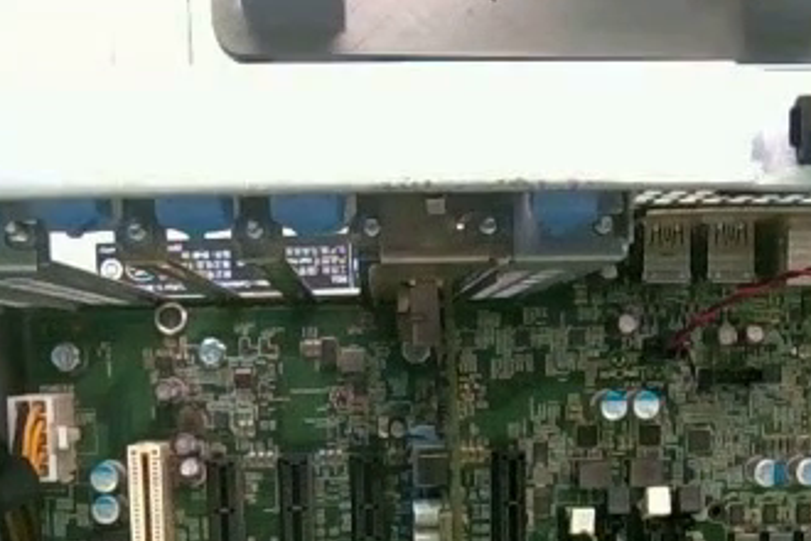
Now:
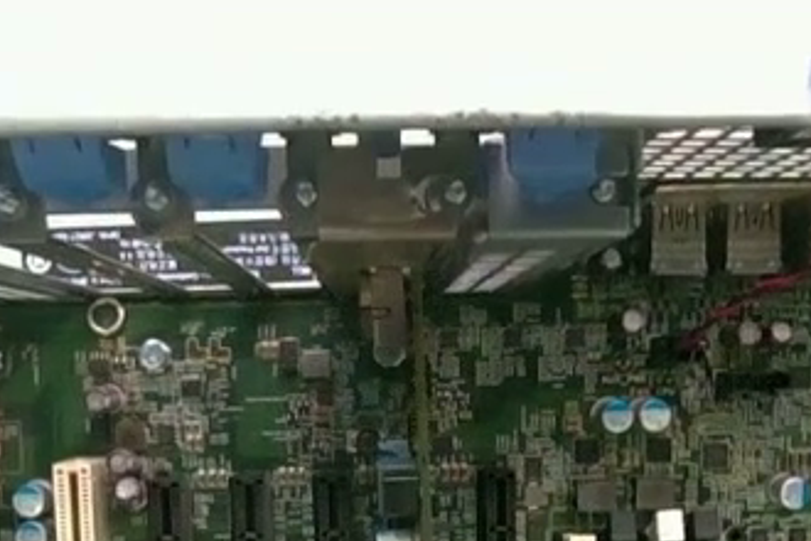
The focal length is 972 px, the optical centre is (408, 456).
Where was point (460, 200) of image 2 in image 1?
[492, 232]
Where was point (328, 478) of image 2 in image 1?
[363, 459]
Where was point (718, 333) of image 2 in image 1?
[701, 334]
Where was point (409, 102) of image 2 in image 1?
[466, 172]
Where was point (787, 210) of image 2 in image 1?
[759, 229]
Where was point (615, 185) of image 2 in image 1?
[612, 220]
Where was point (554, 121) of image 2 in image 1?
[569, 186]
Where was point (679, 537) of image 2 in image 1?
[666, 510]
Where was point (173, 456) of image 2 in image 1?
[227, 440]
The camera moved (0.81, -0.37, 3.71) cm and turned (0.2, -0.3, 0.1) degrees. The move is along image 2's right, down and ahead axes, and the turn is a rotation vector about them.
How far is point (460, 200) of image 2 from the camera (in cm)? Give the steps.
In image 1: (492, 232)
Lens distortion: small
Corrected for the turn = (492, 232) rotated by (-0.2, 0.3, -0.1) degrees = (497, 235)
Disparity in x = 497 − 460 = 37 px
Pixels from centre = 497 − 408 = 89 px
Depth = (focal length × move right − pixels from centre × move ahead) ÷ disparity = (972 × 0.81 − 89 × 3.71) ÷ 37 = (787.32 − 330.19) ÷ 37 = 457.13 ÷ 37 = 12.4 cm
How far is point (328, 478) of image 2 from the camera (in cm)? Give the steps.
In image 1: (363, 459)
Lens distortion: small
Corrected for the turn = (363, 459) rotated by (-0.2, 0.3, -0.1) degrees = (368, 462)
Disparity in x = 368 − 328 = 40 px
Pixels from centre = 368 − 408 = -40 px
Depth = (focal length × move right − pixels from centre × move ahead) ÷ disparity = (972 × 0.81 − (-40) × 3.71) ÷ 40 = (787.32 − (-148.4)) ÷ 40 = 935.72 ÷ 40 = 23.4 cm
